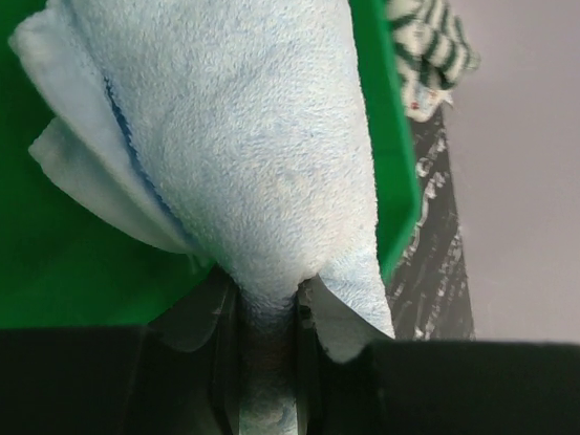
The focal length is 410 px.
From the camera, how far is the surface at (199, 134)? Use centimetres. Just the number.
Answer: 9.9
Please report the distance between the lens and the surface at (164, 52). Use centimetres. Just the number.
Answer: 9.8
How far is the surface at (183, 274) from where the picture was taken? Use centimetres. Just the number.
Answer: 19.1
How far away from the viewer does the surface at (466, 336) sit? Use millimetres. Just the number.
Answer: 659
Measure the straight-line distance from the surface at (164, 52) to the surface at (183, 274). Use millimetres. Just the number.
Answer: 116
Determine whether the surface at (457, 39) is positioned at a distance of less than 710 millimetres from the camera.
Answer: yep
